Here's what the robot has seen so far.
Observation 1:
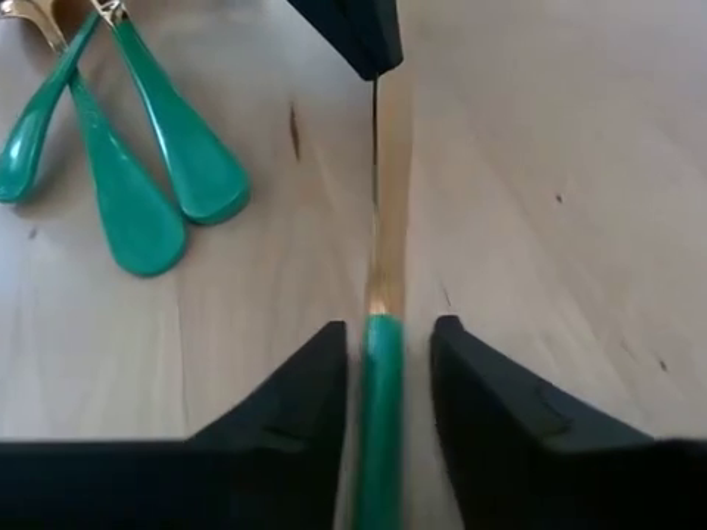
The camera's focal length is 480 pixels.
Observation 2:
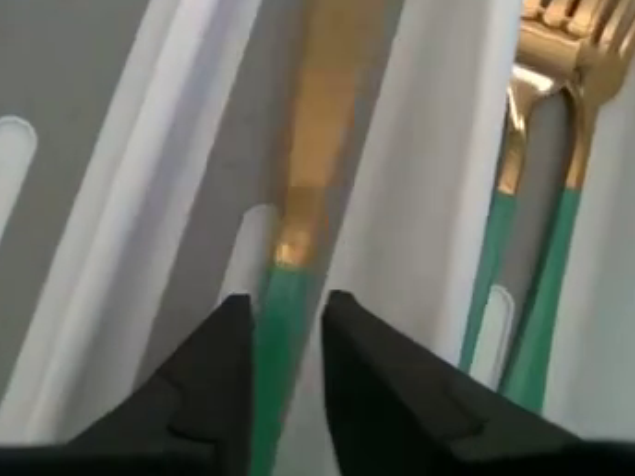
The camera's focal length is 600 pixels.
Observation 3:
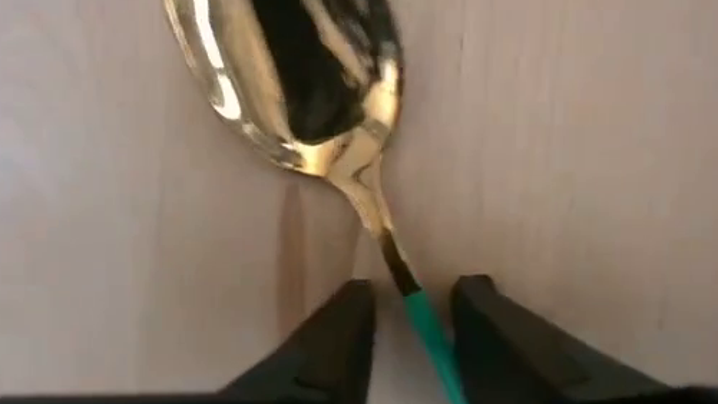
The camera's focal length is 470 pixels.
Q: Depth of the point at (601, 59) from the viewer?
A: ~0.094 meters
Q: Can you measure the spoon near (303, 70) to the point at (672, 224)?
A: ~0.082 meters
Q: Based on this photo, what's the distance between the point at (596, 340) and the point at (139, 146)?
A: ~0.106 meters
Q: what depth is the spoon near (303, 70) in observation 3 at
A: ~0.092 meters
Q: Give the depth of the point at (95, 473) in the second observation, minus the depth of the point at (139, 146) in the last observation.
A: -0.065 meters
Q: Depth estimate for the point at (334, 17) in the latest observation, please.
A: ~0.091 meters
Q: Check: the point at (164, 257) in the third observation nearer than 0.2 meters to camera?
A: yes
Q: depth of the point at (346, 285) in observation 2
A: ~0.128 meters
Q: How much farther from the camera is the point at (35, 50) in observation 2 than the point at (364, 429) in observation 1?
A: 0.031 meters
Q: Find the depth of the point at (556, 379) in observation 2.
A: ~0.148 meters
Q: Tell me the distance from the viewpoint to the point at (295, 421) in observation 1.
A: ~0.062 meters
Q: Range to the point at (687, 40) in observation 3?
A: ~0.092 meters
